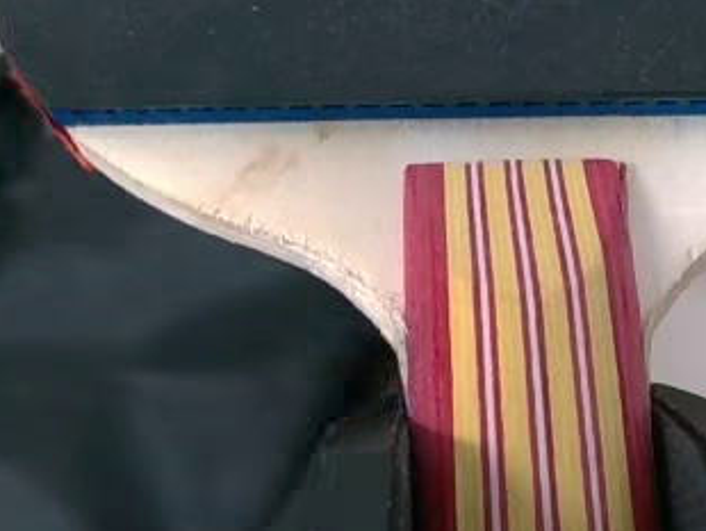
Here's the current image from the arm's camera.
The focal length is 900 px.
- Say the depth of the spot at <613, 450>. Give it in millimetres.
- Around 81 mm.
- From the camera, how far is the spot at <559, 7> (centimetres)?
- The depth is 11.4 cm.
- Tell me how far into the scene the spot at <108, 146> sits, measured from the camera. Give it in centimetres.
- That's 11.6 cm.
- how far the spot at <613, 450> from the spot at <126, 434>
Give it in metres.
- Just about 0.138 m.
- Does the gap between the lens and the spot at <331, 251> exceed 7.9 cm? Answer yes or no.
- Yes.
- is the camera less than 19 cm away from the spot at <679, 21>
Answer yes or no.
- Yes.
